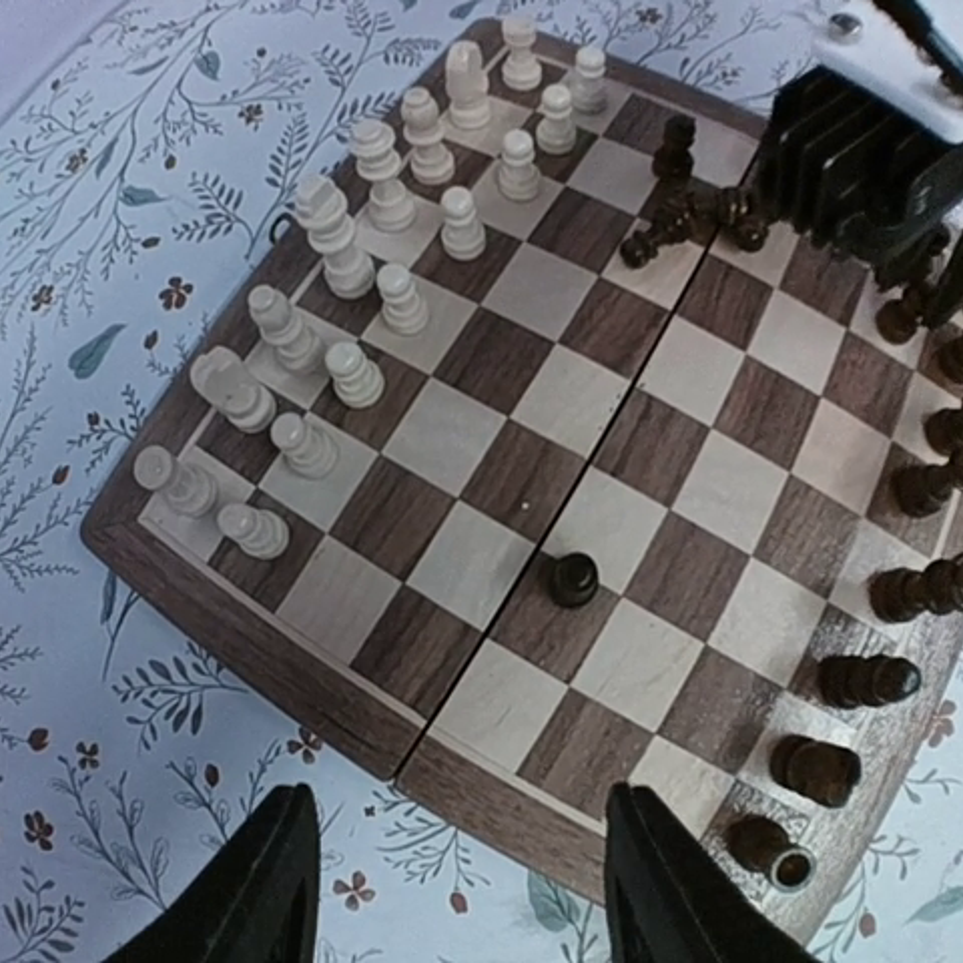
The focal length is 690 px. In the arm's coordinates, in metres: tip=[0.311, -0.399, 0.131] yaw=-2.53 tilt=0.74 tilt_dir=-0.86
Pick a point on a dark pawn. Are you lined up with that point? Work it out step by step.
Dark pawn: pixel (851, 681)
Where the gripper would land if it went straight down: (494, 748)
Gap right in the image ≈ 0.104 m
Gap up in the image ≈ 0.014 m
Image right, in the arm's axes = (cos(yaw), sin(yaw)) = (cos(-2.53), sin(-2.53)) = (-0.819, -0.574)
Image up, in the arm's axes = (-sin(yaw), cos(yaw)) = (0.574, -0.819)
Move = gap right × image right + gap up × image up = 0.104 × (-0.819, -0.574) + 0.014 × (0.574, -0.819) = (-0.077, -0.071) m
Goal = tip + move = (0.311, -0.399) + (-0.077, -0.071) = (0.234, -0.470) m
Length of the move = √((-0.077)² + (-0.071)²) = 0.105 m
Lined up (within 0.02 m)? 0.105 ≥ 0.02, so no
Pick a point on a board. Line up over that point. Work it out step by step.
Board: pixel (695, 420)
Where the gripper would land if it went straight down: (494, 748)
Gap right in the image ≈ 0.065 m
Gap up in the image ≈ 0.098 m
Image right, in the arm's axes = (cos(yaw), sin(yaw)) = (cos(-2.53), sin(-2.53)) = (-0.819, -0.574)
Image up, in the arm's axes = (-sin(yaw), cos(yaw)) = (0.574, -0.819)
Move = gap right × image right + gap up × image up = 0.065 × (-0.819, -0.574) + 0.098 × (0.574, -0.819) = (0.003, -0.118) m
Goal = tip + move = (0.311, -0.399) + (0.003, -0.118) = (0.314, -0.517) m
Length of the move = √(0.003² + (-0.118)²) = 0.118 m
Lined up to begin with (within 0.02 m)? 0.118 ≥ 0.02, so no
